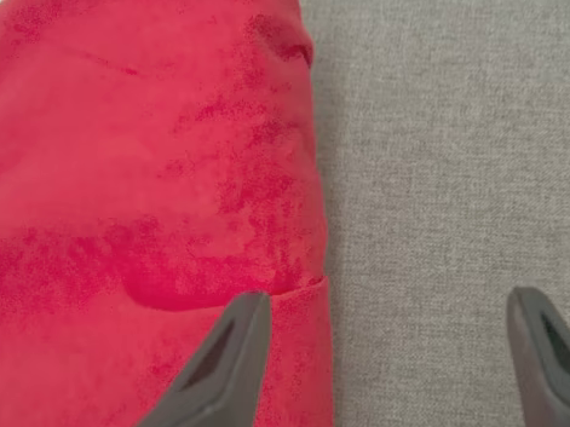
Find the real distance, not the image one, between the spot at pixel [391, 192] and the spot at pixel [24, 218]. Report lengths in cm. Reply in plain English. About 10.4 centimetres.
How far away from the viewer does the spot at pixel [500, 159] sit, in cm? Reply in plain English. The spot at pixel [500, 159] sits about 18.6 centimetres away.
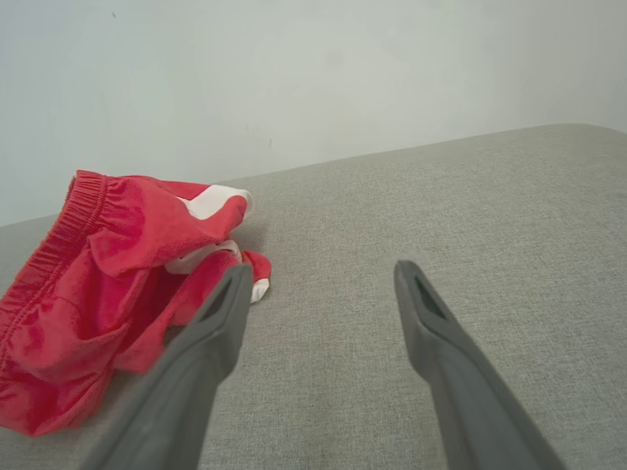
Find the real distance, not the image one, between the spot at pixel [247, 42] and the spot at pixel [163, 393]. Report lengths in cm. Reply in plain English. About 62.4 centimetres.
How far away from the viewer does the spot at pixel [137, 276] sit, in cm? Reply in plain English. The spot at pixel [137, 276] sits about 20.7 centimetres away.
